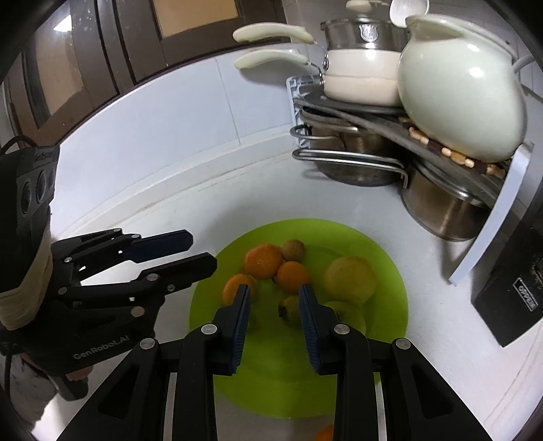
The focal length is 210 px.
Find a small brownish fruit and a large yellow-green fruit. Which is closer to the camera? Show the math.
Small brownish fruit: pixel (294, 249), depth ~ 22.1 cm
Large yellow-green fruit: pixel (349, 280), depth ~ 16.3 cm
Comparison: 16.3 < 22.1
Closer: large yellow-green fruit
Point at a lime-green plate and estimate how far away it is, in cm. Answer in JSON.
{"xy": [390, 264], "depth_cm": 19.1}
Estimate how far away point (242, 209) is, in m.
0.331
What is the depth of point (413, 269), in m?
0.201
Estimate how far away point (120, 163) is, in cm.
33.0
